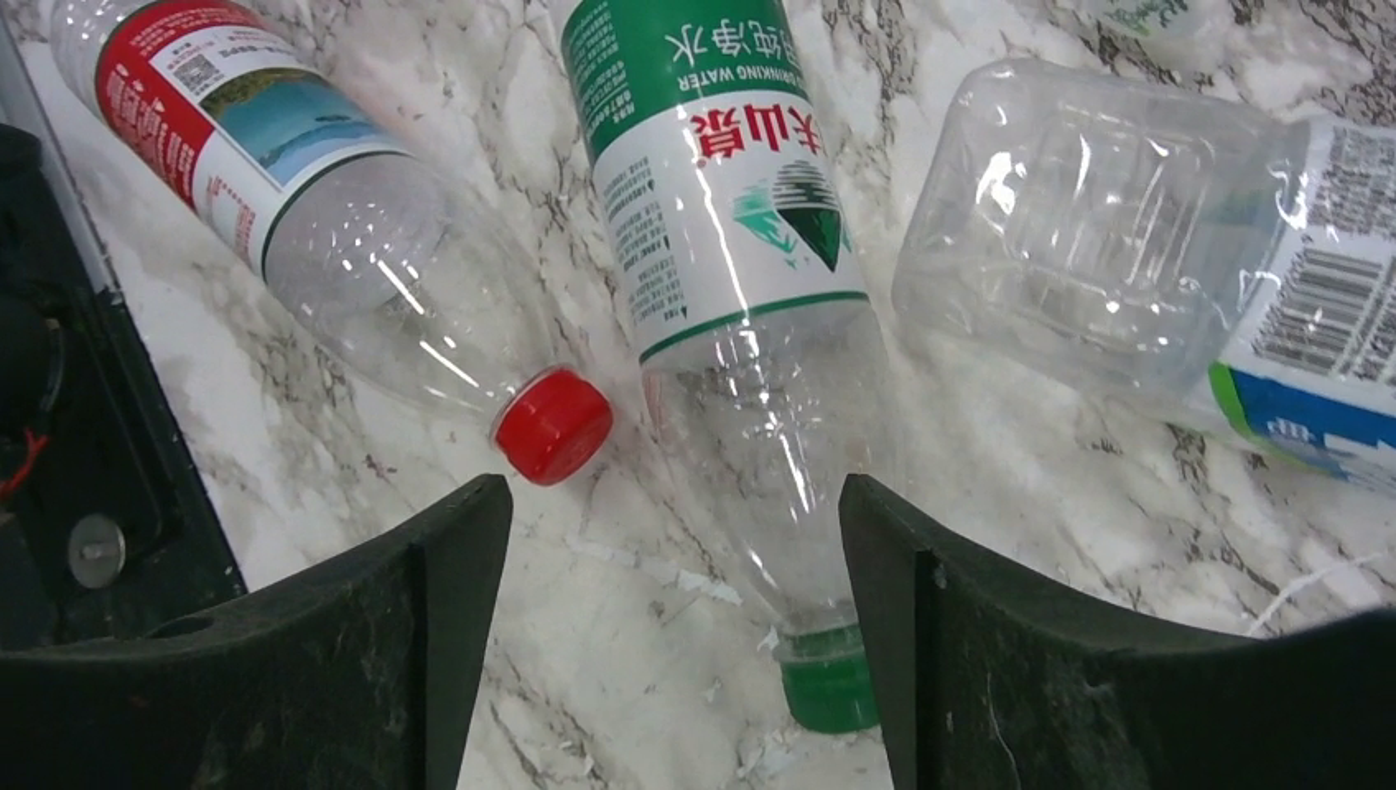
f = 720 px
Would the bottle near (386,255) have a smaller row number than the red cap near (555,423) in an image array where row 0 is the top?
[a] no
[b] yes
[b]
A crop window starts centred on the image; to bring it closer to the bottle near (386,255), should it slide right or left?
[a] left
[b] right
[a]
